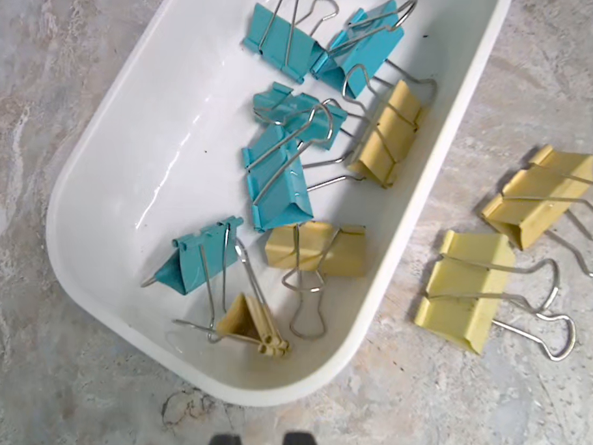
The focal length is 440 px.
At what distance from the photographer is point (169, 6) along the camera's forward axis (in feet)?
0.747

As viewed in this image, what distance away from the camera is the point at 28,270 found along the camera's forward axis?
0.898ft

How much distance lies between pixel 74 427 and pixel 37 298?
7.8 centimetres

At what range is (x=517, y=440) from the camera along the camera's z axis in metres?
0.216

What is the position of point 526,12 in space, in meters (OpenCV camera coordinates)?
(0.138, -0.120, 0.273)

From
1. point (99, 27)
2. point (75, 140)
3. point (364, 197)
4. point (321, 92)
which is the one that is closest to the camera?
point (364, 197)

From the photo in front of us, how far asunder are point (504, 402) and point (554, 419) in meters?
0.021

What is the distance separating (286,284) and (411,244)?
71mm

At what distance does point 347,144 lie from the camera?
264mm

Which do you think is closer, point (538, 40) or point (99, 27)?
point (538, 40)

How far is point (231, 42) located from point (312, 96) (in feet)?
0.217

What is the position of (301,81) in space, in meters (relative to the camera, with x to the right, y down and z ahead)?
(0.002, -0.084, 0.276)

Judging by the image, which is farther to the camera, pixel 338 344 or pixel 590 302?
pixel 590 302

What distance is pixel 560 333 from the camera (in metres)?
0.225

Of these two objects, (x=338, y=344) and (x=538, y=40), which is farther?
(x=538, y=40)

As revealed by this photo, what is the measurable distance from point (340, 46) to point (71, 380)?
0.809ft

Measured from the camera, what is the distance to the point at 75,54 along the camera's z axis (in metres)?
0.317

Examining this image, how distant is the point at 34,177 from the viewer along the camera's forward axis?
0.292 m

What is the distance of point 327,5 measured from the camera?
0.946 ft

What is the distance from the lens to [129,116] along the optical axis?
9.15 inches

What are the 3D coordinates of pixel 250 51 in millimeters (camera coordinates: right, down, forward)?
(-31, -107, 287)

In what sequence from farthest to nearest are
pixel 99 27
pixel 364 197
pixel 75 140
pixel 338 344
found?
pixel 99 27, pixel 75 140, pixel 364 197, pixel 338 344

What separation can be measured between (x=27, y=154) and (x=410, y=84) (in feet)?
0.874
